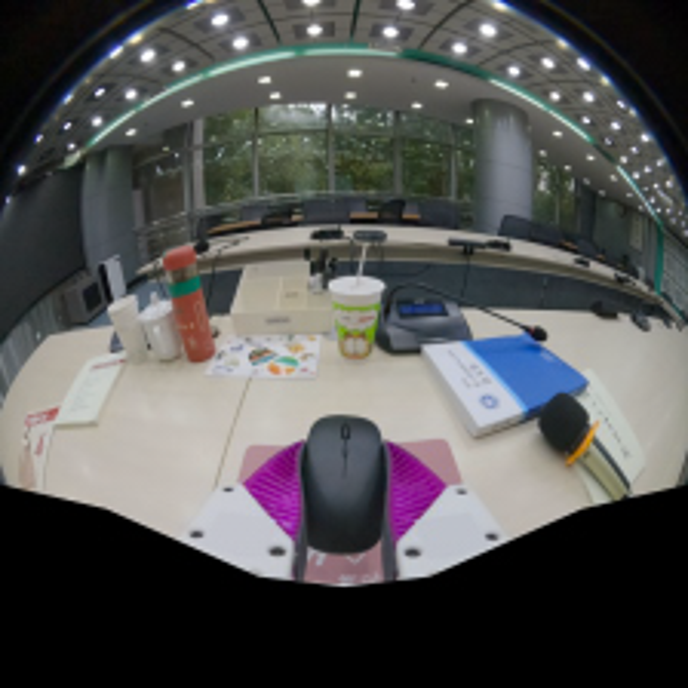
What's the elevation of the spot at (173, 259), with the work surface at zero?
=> approximately 0.210 m
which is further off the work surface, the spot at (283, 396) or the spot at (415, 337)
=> the spot at (415, 337)
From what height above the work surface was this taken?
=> approximately 0.279 m
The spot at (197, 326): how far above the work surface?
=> approximately 0.075 m
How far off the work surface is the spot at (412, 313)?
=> approximately 0.049 m
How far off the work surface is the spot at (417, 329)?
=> approximately 0.031 m
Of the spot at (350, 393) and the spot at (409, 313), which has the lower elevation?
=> the spot at (350, 393)
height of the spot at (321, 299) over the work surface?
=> approximately 0.062 m
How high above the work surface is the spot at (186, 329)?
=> approximately 0.075 m
